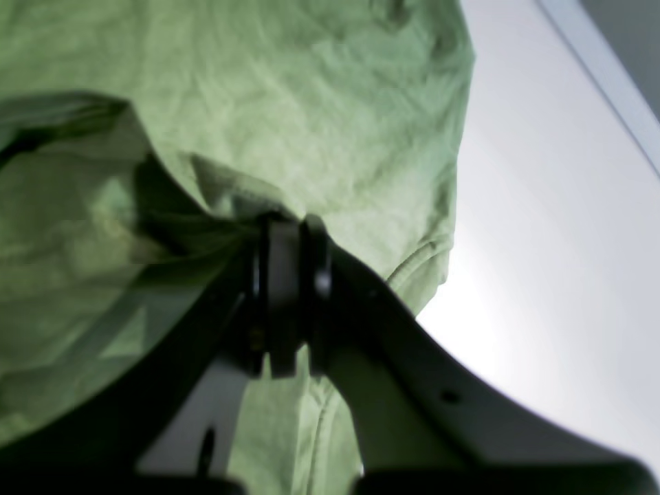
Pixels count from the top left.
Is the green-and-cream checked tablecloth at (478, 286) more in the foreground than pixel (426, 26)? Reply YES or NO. I don't see the green-and-cream checked tablecloth anywhere in the frame.
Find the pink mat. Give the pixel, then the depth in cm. This image doesn't seem to have a pink mat in it.
Locate the cloth and estimate the distance from the camera (cm). (240, 102), 17.1 cm
Give me the depth of pixel (331, 172). (Unit: cm) Tell me briefly. I'd say 19.2 cm.
Would you say pixel (572, 78) sits under 20 cm away from the camera? Reply YES or NO. NO
